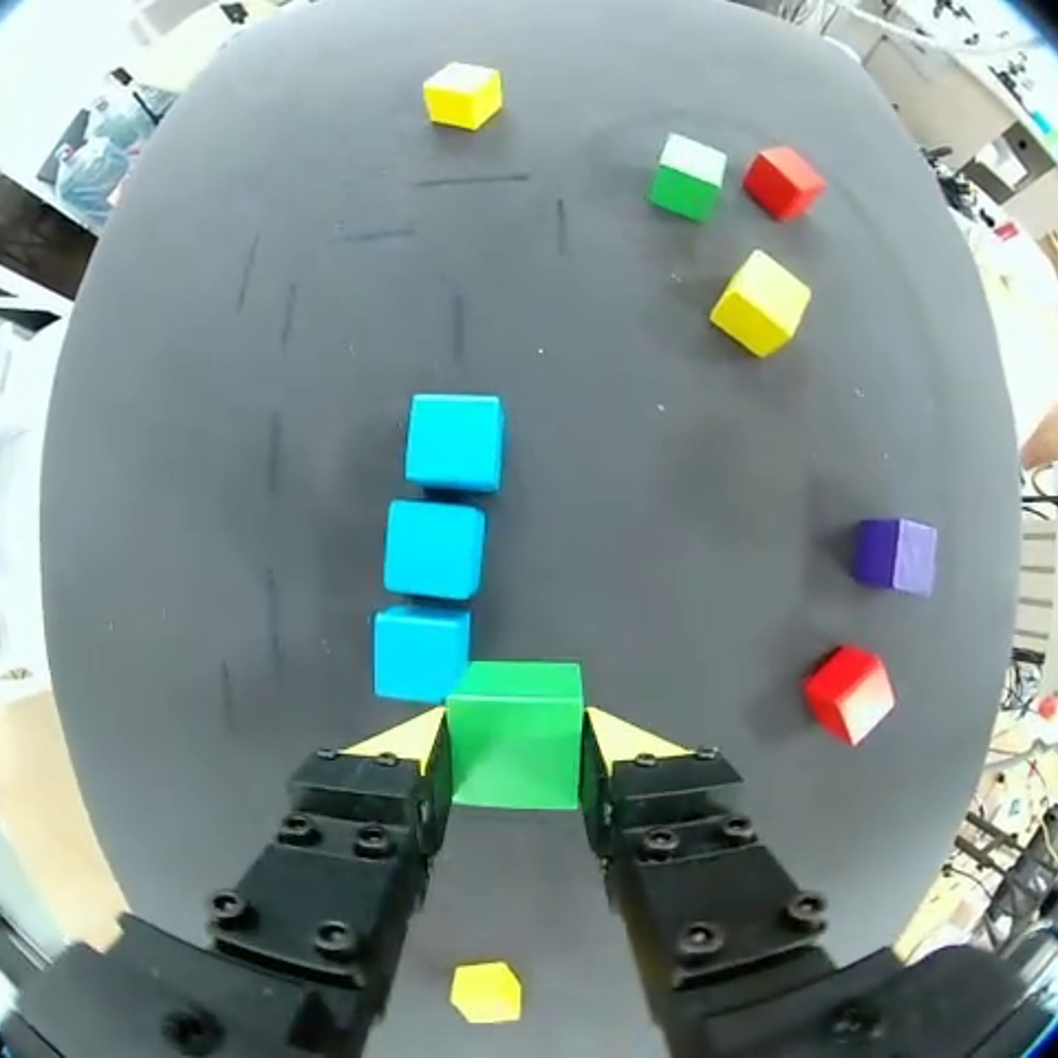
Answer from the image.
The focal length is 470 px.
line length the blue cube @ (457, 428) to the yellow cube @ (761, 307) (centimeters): 13.1
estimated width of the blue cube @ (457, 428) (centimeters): 3.2
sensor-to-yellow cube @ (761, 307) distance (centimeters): 15.0
